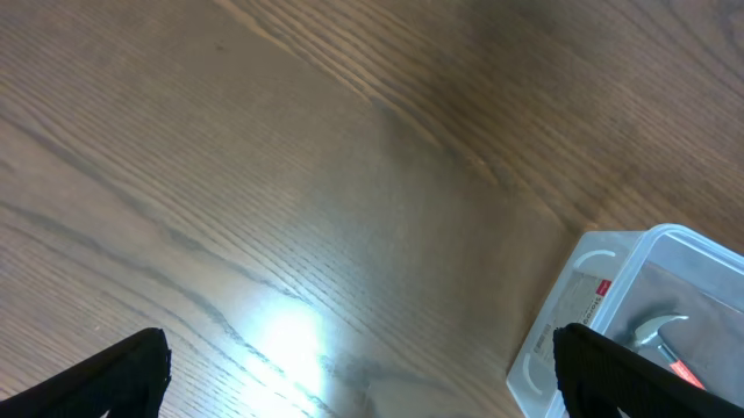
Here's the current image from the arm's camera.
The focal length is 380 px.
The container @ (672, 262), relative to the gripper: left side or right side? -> right
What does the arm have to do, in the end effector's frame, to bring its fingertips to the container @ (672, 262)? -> Right: 266 mm, down: 117 mm and forward: 209 mm.
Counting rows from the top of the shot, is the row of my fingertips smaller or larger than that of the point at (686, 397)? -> Smaller.
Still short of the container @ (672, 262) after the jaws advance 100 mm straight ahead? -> Yes.
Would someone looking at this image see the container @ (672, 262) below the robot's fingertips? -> No.
